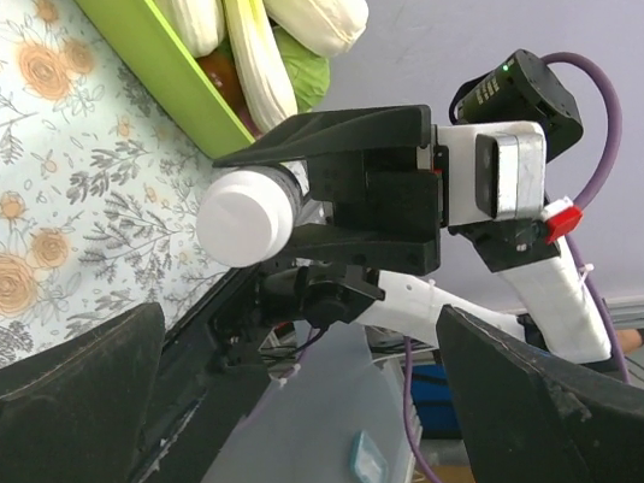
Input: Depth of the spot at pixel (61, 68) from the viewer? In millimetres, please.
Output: 377 mm
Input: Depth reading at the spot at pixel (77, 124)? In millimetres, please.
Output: 380 mm
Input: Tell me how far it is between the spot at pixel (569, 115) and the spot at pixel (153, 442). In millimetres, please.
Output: 398 mm
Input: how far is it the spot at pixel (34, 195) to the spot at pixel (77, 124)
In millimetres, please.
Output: 78 mm
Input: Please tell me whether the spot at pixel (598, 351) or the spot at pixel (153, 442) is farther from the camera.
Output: the spot at pixel (598, 351)
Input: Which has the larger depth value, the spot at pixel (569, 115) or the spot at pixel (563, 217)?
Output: the spot at pixel (569, 115)
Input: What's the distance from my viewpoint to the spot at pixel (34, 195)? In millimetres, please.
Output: 333 mm
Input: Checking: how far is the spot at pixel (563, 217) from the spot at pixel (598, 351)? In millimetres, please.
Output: 293 mm
